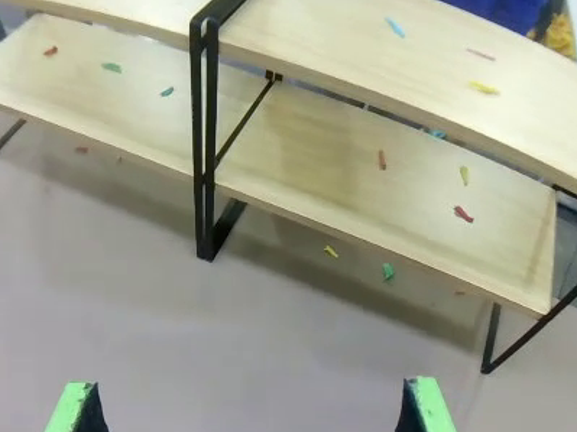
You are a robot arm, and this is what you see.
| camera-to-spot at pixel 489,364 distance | 62.0 cm |
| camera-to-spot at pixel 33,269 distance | 64.3 cm |
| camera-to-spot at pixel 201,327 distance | 63.1 cm |
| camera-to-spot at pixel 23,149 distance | 76.1 cm |
